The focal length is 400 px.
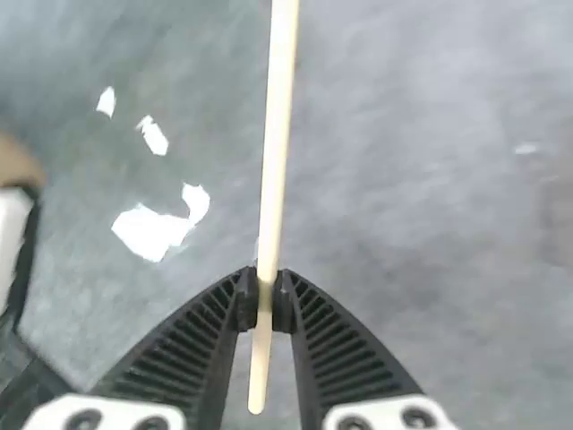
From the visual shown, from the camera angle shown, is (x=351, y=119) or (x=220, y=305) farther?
(x=351, y=119)

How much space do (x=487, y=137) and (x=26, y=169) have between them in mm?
187

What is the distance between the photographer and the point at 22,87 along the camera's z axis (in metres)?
0.163

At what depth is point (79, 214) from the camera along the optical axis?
6.63 inches

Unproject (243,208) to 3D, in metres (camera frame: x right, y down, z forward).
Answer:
(-0.021, -0.003, 0.166)

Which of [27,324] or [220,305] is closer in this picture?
[220,305]

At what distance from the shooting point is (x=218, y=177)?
0.541ft

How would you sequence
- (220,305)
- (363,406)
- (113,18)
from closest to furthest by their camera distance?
(363,406) < (220,305) < (113,18)

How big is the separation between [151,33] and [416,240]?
0.133 m

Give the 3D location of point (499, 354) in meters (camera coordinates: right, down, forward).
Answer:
(0.086, 0.058, 0.171)

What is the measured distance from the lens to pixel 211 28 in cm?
15.7

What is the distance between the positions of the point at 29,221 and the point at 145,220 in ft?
0.160

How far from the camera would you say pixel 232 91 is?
0.526 feet

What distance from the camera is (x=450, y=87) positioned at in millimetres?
158

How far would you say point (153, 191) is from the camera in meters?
0.166

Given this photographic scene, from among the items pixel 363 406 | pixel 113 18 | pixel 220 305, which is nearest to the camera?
pixel 363 406

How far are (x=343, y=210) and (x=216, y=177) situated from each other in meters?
0.054

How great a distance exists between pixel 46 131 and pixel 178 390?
0.132 metres

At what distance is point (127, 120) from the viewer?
0.535 ft

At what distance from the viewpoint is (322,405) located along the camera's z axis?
0.263ft

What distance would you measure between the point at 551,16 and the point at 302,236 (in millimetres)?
128

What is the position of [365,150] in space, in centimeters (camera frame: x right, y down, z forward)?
(2.8, -2.6, 16.2)
